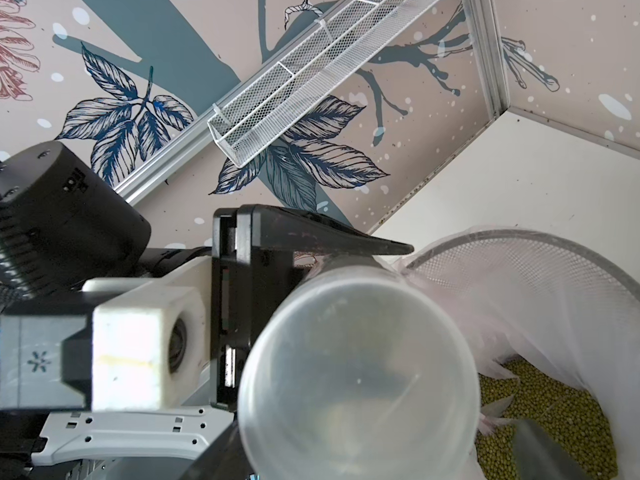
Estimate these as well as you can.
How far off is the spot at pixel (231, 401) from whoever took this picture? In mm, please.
191 millimeters
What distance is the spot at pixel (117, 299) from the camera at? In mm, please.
119 millimeters
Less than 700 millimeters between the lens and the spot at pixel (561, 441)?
yes
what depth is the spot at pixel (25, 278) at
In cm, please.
14.5 centimeters
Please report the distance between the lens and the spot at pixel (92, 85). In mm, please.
537 millimeters
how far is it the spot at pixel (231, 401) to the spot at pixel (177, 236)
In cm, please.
54.7 centimeters
